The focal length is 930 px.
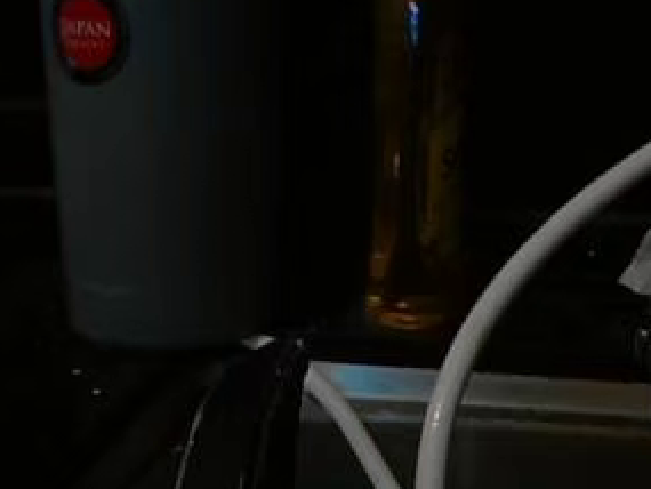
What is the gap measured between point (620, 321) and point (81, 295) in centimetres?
29.5

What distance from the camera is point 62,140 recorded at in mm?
476

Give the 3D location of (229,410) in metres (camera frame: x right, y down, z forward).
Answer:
(-0.009, 0.015, 0.087)

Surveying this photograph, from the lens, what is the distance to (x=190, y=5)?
1.437ft

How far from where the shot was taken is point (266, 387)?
9.0 cm

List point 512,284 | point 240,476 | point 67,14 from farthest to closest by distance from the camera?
point 67,14, point 512,284, point 240,476

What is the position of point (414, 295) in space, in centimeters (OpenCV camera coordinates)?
(5.1, 2.8, 52.2)

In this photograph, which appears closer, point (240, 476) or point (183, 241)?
point (240, 476)

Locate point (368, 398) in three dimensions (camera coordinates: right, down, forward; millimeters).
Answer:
(24, 80, 492)

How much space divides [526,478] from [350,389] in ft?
0.334

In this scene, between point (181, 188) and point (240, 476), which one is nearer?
point (240, 476)

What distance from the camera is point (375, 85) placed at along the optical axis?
49.4cm

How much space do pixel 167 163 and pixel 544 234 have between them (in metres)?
0.190

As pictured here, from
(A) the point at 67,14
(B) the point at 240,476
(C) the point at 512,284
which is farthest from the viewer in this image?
(A) the point at 67,14

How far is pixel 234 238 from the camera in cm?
48.2

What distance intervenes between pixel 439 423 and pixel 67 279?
25.4 cm

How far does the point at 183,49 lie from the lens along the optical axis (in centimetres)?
44.3

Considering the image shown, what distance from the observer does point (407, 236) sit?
51.2 centimetres

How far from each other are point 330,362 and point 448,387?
0.561ft

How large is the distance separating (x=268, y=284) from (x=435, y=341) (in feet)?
0.318

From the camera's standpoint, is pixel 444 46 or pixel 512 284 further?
pixel 444 46

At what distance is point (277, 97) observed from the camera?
0.480 m

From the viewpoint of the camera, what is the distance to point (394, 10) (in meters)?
0.478
